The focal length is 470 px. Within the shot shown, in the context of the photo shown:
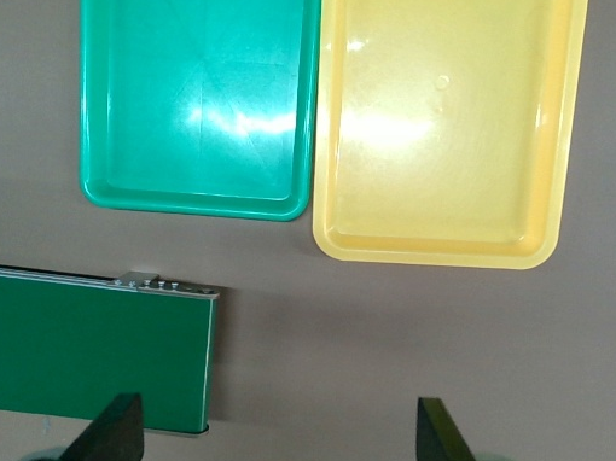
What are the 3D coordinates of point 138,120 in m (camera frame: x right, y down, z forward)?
(-0.190, -0.124, 0.527)

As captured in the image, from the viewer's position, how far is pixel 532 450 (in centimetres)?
55.7

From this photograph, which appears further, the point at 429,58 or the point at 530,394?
the point at 530,394

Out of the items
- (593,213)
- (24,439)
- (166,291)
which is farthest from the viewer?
(24,439)

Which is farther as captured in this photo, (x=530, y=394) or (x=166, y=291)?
(x=530, y=394)

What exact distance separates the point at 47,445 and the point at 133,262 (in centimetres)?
26.8

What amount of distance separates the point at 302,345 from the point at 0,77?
46.0cm

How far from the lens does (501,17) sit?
0.495 meters

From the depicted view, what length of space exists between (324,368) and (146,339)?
0.207 meters

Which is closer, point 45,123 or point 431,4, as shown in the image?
point 431,4

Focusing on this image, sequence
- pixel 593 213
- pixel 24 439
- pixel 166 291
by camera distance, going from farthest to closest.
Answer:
pixel 24 439
pixel 593 213
pixel 166 291

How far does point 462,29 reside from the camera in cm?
49.8

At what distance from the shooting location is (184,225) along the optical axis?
54.1 cm

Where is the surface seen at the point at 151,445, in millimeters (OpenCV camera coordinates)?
(-196, 270, 579)

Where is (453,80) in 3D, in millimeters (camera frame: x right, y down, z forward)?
(158, -163, 505)

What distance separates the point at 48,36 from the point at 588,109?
0.599m

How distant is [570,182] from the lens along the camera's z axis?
0.515m

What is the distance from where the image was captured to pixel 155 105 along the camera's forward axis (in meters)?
0.524

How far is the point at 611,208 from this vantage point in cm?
51.6

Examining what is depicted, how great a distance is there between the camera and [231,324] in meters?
0.554

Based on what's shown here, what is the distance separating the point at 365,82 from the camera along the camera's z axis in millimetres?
510

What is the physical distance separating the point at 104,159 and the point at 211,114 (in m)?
0.133

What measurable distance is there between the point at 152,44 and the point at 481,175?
1.281ft
